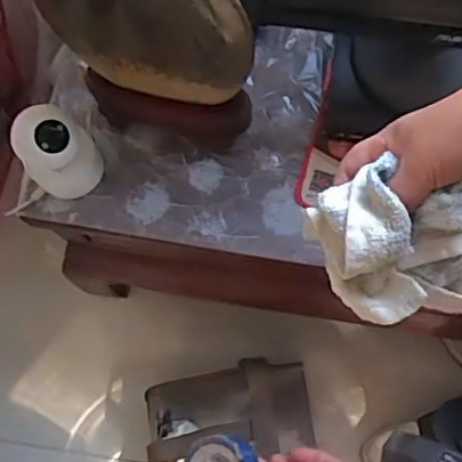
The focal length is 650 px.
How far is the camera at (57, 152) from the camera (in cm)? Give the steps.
Opposite edges: (17, 115), (92, 191)
Physical size ≈ 12.6 cm
Size in the image = √((92 − 17)² + (191 − 115)²) = 107 px
Distance from the camera = focal length × physical size / size in the image = 650 × 12.6 / 107 = 76.5 cm
